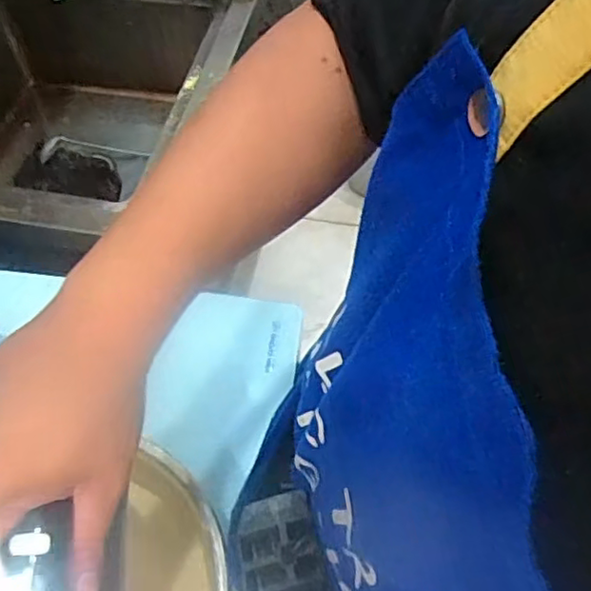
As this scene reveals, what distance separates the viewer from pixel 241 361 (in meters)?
0.66

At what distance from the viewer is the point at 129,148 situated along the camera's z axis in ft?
4.09

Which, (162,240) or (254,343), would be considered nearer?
(162,240)

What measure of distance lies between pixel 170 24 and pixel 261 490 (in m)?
0.93

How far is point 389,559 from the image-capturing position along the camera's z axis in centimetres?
27.6

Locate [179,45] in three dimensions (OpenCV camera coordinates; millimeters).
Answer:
(-217, -469, 1129)

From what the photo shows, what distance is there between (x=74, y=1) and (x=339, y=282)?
868 mm

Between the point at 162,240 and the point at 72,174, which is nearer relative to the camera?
the point at 162,240

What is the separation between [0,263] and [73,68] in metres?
0.64

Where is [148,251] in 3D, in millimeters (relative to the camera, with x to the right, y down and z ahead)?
(-79, -24, 334)

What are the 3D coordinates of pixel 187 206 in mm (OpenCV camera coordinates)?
(-60, -50, 342)

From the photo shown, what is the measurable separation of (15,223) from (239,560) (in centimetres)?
64.4

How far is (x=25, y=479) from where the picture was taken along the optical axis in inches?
11.97

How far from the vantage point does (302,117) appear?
0.35 meters

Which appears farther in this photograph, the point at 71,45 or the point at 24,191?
the point at 71,45

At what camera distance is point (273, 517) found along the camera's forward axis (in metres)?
0.44

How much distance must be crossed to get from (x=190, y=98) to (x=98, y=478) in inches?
31.06

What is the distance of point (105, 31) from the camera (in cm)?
118.8

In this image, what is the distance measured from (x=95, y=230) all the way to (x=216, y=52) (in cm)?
38.8

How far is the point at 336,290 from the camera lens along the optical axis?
703 millimetres

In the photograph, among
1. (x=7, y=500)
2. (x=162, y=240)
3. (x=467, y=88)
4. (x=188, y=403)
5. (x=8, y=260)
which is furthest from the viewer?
(x=8, y=260)

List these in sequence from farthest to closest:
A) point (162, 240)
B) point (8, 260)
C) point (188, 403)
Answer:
point (8, 260), point (188, 403), point (162, 240)

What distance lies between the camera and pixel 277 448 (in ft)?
1.50
